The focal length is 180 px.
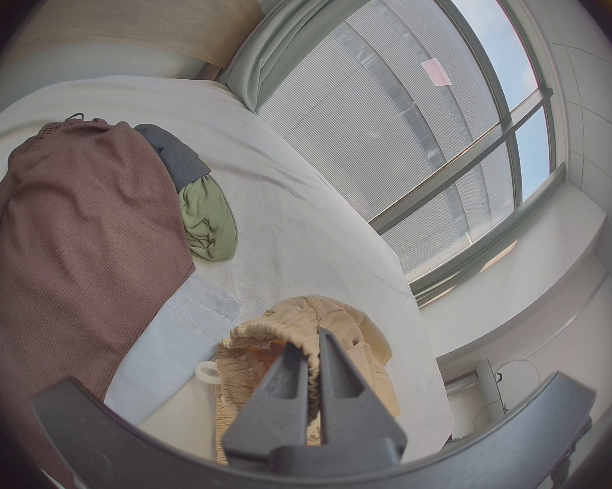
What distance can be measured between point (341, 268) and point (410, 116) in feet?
4.137

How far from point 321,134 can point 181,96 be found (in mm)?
917

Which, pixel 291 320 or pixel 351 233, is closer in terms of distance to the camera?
pixel 291 320

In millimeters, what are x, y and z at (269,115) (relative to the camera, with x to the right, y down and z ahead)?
(-242, -847, 989)

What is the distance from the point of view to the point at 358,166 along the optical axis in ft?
4.043

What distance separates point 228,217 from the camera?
0.272 m

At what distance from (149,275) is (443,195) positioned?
1.785m

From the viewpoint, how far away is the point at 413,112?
0.944m

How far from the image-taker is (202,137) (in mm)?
357

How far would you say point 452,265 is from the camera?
5.173 feet

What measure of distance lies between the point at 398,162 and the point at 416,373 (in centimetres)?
136.0

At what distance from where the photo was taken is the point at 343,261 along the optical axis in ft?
1.879

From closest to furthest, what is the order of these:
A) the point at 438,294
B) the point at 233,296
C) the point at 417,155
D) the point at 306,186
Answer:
the point at 233,296 < the point at 306,186 < the point at 417,155 < the point at 438,294

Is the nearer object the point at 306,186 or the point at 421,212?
the point at 306,186

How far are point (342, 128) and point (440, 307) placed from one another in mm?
2088

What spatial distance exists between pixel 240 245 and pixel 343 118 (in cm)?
116.7

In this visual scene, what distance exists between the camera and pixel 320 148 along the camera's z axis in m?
1.147

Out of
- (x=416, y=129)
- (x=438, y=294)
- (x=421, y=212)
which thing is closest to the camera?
(x=416, y=129)

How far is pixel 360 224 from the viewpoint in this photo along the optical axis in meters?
1.110

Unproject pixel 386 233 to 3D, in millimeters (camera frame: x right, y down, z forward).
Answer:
(720, -97, 1498)

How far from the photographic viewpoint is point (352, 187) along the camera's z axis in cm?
134.9

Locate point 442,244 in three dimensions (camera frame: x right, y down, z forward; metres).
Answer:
(1.453, 0.007, 1.588)

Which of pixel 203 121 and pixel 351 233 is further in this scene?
pixel 351 233
